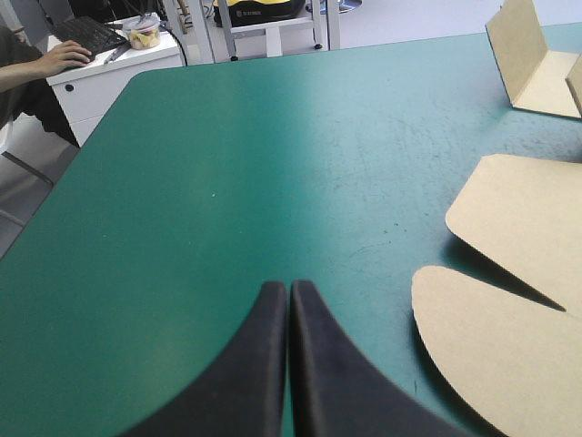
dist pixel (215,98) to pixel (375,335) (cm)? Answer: 44.0 cm or so.
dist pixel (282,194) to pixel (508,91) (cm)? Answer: 30.4 cm or so.
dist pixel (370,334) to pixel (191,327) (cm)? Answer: 13.1 cm or so.
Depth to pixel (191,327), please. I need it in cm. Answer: The depth is 33.5 cm.
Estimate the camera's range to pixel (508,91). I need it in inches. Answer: Roughly 21.0 in from the viewpoint.
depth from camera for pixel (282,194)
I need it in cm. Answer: Estimated at 44.9 cm.
